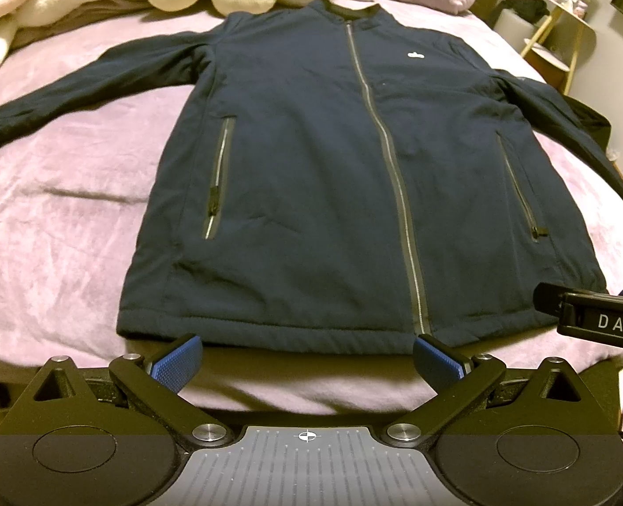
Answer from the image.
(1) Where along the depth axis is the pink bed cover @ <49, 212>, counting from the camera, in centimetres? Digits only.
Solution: 28.1
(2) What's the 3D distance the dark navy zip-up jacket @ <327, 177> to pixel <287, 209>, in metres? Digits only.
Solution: 0.055
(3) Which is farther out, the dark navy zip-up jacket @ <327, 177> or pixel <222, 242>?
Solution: dark navy zip-up jacket @ <327, 177>
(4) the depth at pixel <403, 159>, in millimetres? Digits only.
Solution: 335
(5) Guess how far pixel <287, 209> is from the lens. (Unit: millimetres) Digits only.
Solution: 286
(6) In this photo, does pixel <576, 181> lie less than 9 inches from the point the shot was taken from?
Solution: no
